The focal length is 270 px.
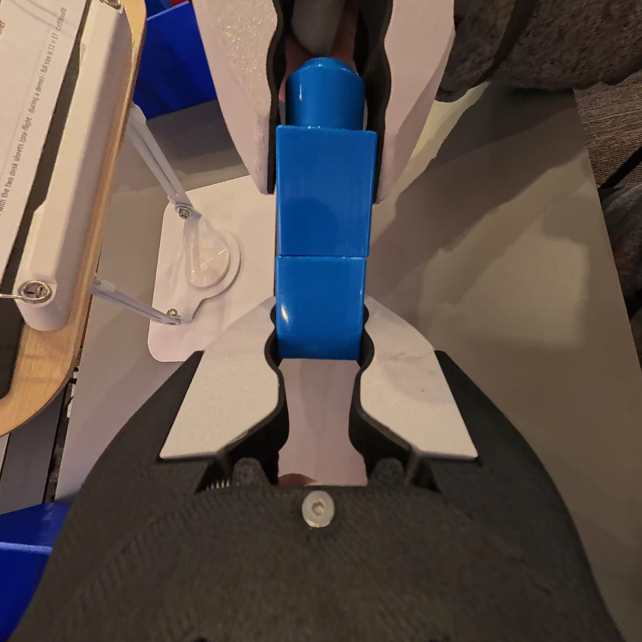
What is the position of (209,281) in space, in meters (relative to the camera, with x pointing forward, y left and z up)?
(0.310, 0.129, 0.046)

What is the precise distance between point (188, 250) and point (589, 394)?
0.409m

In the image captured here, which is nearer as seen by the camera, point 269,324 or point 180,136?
point 269,324

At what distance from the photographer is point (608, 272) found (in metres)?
0.209

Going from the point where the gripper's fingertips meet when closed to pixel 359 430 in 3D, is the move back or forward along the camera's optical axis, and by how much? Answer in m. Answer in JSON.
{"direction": "back", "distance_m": 0.070}

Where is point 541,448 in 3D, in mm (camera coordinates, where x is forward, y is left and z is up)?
(200, -164, -95)

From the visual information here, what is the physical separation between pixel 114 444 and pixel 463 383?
9.3 cm

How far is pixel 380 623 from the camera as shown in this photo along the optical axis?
0.122 feet

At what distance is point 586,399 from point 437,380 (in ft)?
0.665

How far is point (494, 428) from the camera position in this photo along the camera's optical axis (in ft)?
0.220

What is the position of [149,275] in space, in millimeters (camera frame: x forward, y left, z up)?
(357, 227, 61)

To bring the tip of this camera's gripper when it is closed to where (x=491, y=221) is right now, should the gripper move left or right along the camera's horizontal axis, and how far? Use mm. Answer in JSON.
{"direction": "right", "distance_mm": 154}

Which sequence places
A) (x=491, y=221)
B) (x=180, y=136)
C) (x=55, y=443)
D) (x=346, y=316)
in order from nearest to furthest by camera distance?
(x=346, y=316) < (x=491, y=221) < (x=55, y=443) < (x=180, y=136)

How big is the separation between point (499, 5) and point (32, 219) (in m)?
0.296

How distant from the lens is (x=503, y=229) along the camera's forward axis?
0.782 ft

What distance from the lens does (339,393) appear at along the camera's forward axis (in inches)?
9.95

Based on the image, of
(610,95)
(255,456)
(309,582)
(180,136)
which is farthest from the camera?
(610,95)

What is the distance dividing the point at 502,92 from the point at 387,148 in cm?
28.8

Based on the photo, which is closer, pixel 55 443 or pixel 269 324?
pixel 269 324

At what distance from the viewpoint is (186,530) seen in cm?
4.6

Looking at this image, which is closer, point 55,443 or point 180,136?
point 55,443

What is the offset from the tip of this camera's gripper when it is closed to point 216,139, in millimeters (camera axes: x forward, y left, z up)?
(229, 144, 240)

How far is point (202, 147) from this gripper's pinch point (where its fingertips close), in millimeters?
368

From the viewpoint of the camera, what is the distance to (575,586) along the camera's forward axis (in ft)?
0.142

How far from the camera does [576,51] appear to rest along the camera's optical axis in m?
0.203

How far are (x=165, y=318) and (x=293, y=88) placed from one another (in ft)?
0.822

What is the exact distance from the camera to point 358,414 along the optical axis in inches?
2.80
